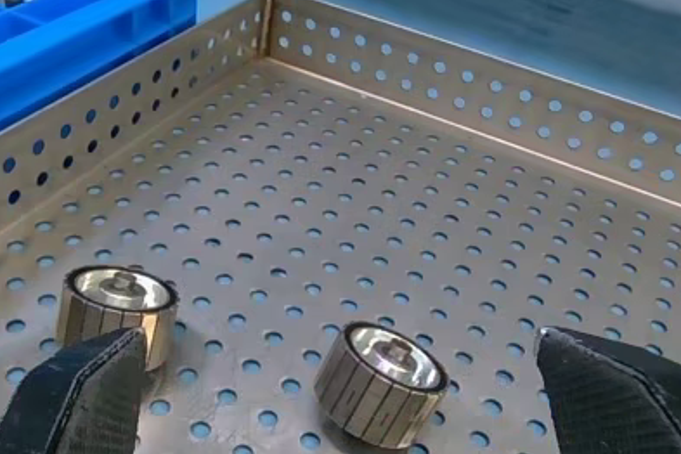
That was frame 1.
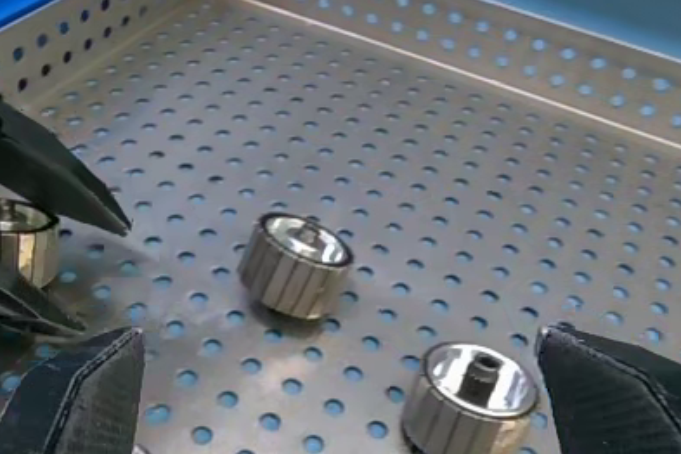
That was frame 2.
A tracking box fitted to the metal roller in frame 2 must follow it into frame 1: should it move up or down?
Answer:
down
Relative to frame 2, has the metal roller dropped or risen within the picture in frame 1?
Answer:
dropped
